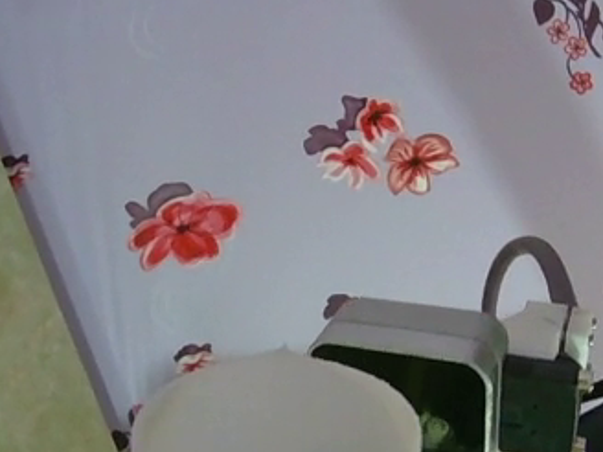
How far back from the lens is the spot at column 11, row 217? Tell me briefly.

Close to 0.677 meters.

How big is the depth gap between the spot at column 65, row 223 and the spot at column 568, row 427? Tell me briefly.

0.588 meters behind.

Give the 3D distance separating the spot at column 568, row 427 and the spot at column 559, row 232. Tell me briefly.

Close to 0.575 meters.

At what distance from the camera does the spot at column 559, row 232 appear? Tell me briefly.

That's 0.700 meters.

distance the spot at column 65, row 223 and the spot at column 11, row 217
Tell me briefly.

Approximately 0.075 meters.

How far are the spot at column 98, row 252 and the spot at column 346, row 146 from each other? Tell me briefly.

The distance is about 0.278 meters.

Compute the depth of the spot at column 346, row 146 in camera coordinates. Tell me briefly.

Approximately 0.712 meters.

